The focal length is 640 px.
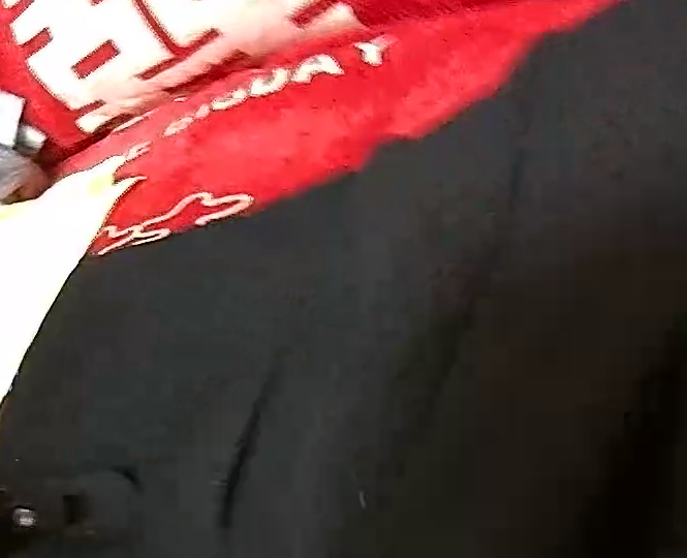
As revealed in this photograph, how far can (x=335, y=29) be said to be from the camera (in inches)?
19.52

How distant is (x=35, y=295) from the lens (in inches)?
17.12

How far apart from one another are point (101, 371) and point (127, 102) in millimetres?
489

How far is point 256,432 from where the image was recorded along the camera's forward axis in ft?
0.540

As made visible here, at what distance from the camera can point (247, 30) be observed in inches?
20.40

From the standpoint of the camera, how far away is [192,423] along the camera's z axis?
7.01 inches

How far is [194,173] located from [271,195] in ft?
0.285

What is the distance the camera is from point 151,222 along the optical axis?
1.376 ft

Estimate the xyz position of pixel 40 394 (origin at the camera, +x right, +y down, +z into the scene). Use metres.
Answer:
(-0.121, 0.037, 0.230)

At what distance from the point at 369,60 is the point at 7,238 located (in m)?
0.362

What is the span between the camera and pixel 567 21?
366 millimetres

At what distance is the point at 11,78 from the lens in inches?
24.72

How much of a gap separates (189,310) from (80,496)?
0.070 meters

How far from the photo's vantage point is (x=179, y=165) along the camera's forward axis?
1.520 ft

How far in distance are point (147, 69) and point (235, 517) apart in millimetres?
531

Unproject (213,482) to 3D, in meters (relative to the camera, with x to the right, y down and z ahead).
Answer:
(-0.036, 0.052, 0.161)

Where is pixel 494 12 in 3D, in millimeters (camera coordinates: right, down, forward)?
(94, -191, 413)
